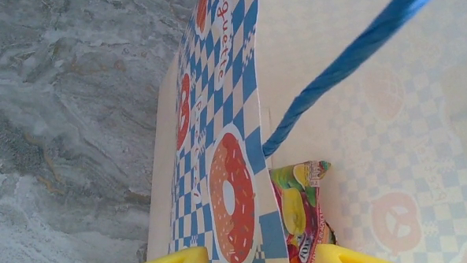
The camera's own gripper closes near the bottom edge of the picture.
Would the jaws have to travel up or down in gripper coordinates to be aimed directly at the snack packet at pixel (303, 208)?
Down.

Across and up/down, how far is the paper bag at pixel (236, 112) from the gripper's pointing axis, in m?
Left: 0.009 metres and up: 0.031 metres.

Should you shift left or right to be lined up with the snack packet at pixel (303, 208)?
Right.

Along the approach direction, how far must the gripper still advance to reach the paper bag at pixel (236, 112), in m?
0.044 metres.

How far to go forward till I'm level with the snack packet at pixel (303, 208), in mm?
187 millimetres.

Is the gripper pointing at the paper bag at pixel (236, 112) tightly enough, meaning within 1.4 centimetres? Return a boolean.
False

